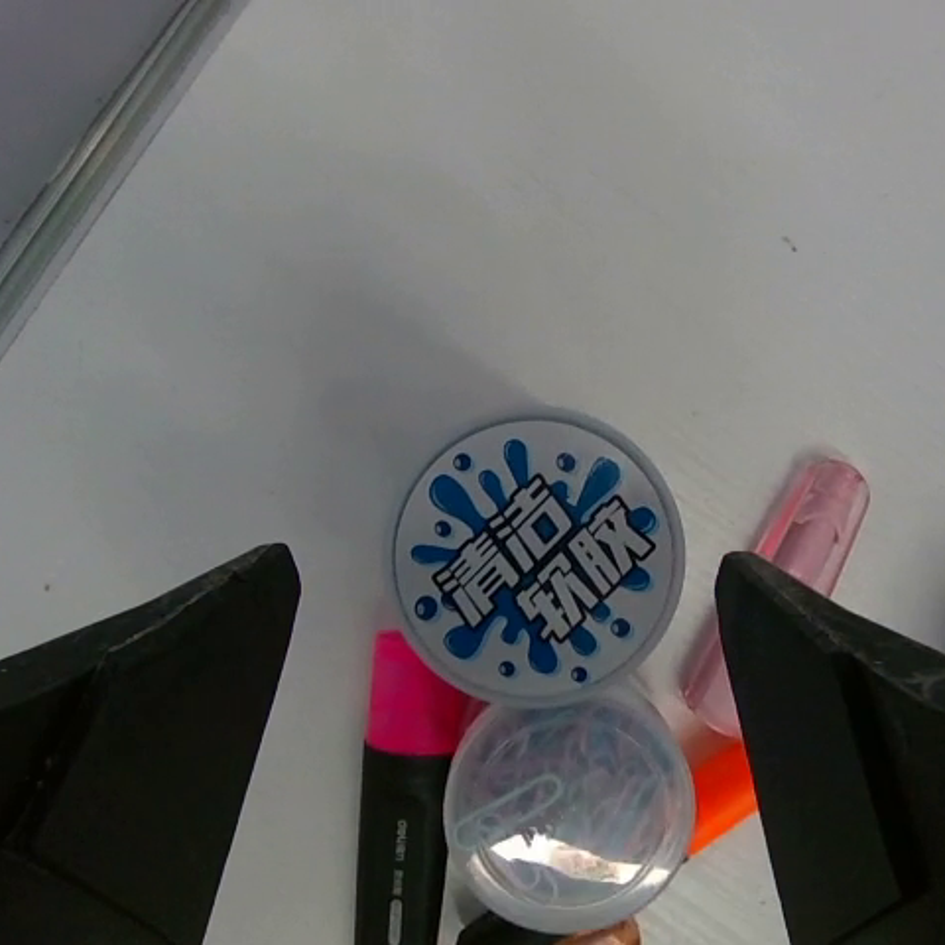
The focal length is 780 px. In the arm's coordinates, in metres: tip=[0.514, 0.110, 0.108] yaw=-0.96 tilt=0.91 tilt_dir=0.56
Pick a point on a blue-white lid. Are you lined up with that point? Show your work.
Blue-white lid: pixel (538, 546)
Going straight down, the gripper lands at: (501, 561)
Offset right in the image ≈ 0.007 m
Offset up in the image ≈ 0.003 m
Image right, in the arm's axes = (cos(yaw), sin(yaw)) = (cos(-0.96), sin(-0.96)) = (0.574, -0.819)
Image up, in the arm's axes = (-sin(yaw), cos(yaw)) = (0.819, 0.574)
Move = offset right * image right + offset up * image up = 0.007 * (0.574, -0.819) + 0.003 * (0.819, 0.574) = (0.006, -0.004) m
Target = tip + move = (0.514, 0.110) + (0.006, -0.004) = (0.520, 0.106) m
Distance to move = sqrt(0.006^2 + (-0.004)^2) = 0.007 m
Lined up (within 0.02 m)? 0.007 < 0.02, so yes
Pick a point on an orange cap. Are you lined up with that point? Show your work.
Orange cap: pixel (723, 778)
Going straight down, the gripper lands at: (501, 561)
Offset right in the image ≈ 0.064 m
Offset up in the image ≈ -0.067 m
Image right, in the arm's axes = (cos(yaw), sin(yaw)) = (cos(-0.96), sin(-0.96)) = (0.574, -0.819)
Image up, in the arm's axes = (-sin(yaw), cos(yaw)) = (0.819, 0.574)
Move = offset right * image right + offset up * image up = 0.064 * (0.574, -0.819) + (-0.067) * (0.819, 0.574) = (-0.018, -0.091) m
Target = tip + move = (0.514, 0.110) + (-0.018, -0.091) = (0.496, 0.019) m
Distance to move = sqrt((-0.018)^2 + (-0.091)^2) = 0.093 m
Lined up (within 0.02 m)? 0.093 >= 0.02, so no
